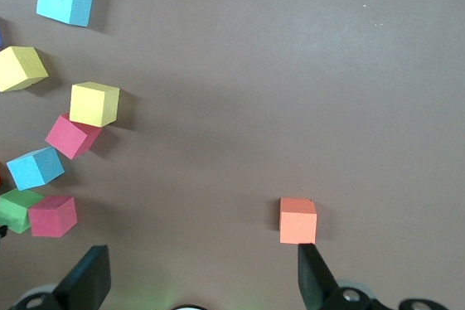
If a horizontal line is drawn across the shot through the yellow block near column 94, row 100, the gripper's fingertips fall below it.
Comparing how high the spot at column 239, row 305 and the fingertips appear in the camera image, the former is lower.
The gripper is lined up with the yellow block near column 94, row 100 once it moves 0.208 m left and 0.067 m up.
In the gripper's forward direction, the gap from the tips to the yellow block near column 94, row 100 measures 0.390 m.
